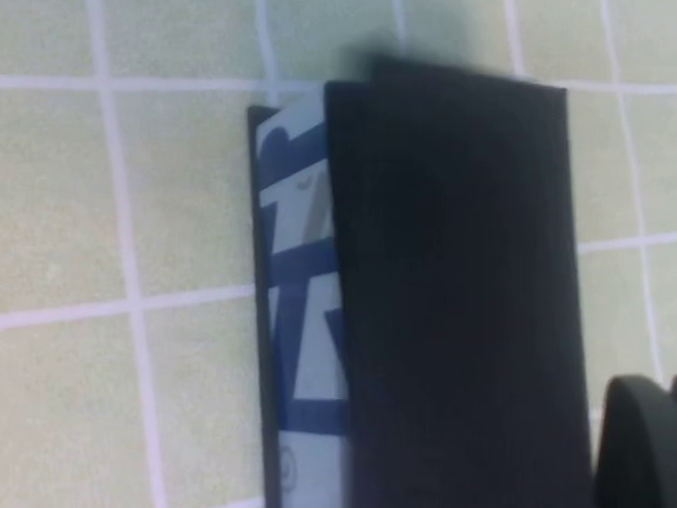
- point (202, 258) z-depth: 190 mm
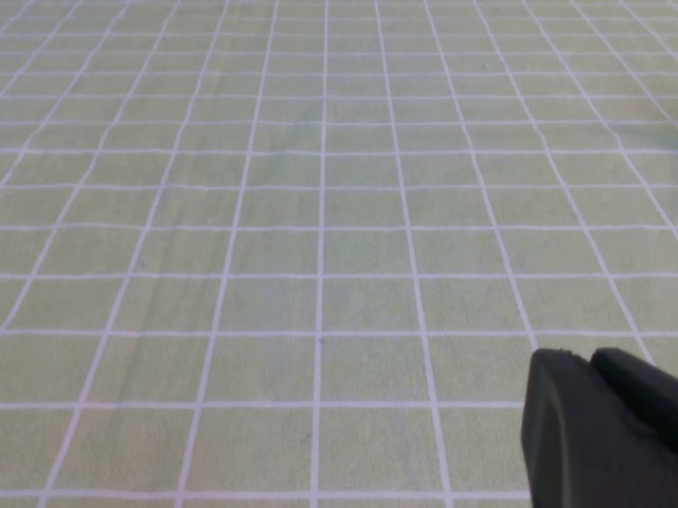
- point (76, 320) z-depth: 332 mm
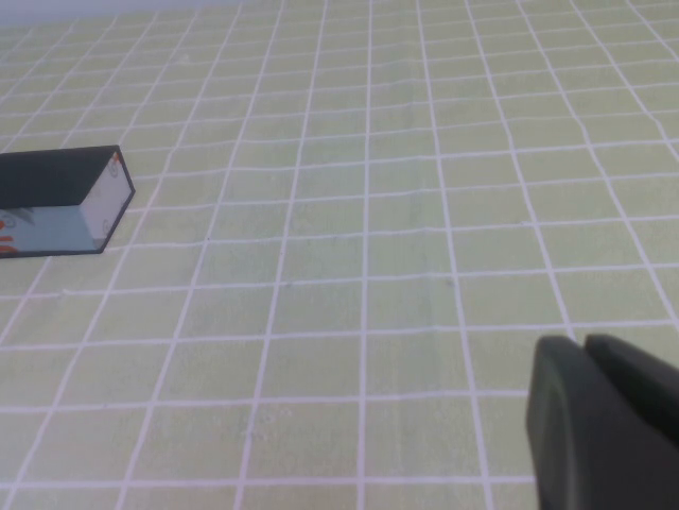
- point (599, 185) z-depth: 379 mm
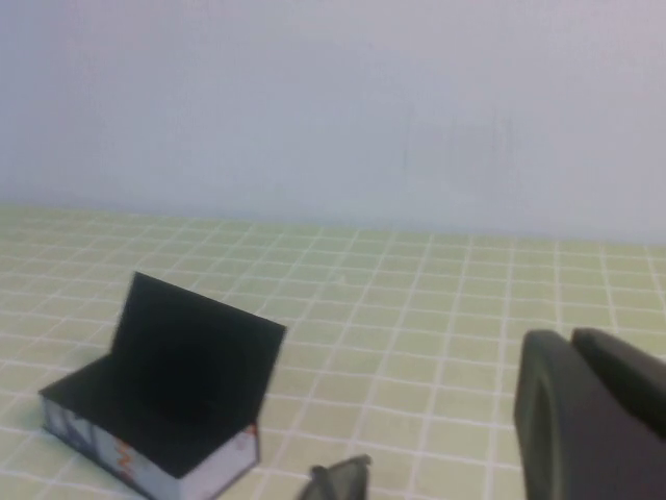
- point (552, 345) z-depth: 107 mm
